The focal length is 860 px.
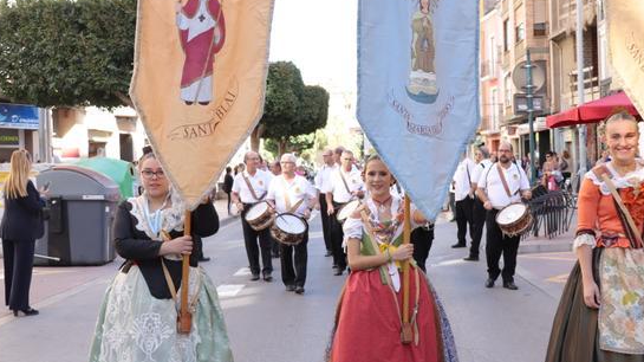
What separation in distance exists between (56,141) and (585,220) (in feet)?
107

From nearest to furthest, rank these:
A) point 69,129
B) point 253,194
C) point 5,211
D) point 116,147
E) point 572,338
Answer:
1. point 572,338
2. point 5,211
3. point 253,194
4. point 69,129
5. point 116,147

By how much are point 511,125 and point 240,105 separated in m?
42.3

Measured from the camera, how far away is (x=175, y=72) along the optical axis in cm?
466

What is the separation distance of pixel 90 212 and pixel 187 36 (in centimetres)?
1047

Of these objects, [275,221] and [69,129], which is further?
[69,129]

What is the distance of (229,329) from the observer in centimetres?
841

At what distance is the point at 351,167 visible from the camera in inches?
558

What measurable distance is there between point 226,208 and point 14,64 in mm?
11166

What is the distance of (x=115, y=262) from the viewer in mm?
15172

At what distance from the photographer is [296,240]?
1061 cm

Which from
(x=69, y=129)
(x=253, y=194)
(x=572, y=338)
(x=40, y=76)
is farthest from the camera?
(x=69, y=129)

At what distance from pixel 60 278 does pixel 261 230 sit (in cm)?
346

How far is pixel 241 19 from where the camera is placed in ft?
15.7

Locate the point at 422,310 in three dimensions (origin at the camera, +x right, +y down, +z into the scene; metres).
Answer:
(0.54, 0.69, 4.56)

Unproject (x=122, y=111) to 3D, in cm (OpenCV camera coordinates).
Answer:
(-974, -338, 4249)

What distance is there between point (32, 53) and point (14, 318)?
15913mm

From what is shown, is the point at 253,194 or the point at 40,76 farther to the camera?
the point at 40,76

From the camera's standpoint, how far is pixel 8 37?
24.3m

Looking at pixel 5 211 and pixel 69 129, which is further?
pixel 69 129

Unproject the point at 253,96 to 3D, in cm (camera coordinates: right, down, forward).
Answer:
(-38, -47, 475)

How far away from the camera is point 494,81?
50.4 metres

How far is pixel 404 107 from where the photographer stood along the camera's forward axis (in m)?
4.53
